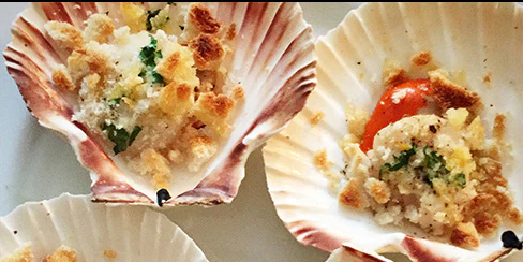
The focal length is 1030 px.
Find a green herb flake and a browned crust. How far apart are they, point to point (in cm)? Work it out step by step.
Green herb flake: pixel (150, 62), depth ≈ 36.8 cm
Browned crust: pixel (451, 93), depth ≈ 37.3 cm
Gap in the image plane ≈ 10.9 cm
Depth gap = 37.3 − 36.8 = 0.5 cm
Distance = √(gap in the image plane² + depth gap²) = √(10.9² + 0.5²) = 10.9 cm
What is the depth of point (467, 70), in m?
0.383
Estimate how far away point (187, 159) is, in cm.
36.8
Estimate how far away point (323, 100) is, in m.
0.385
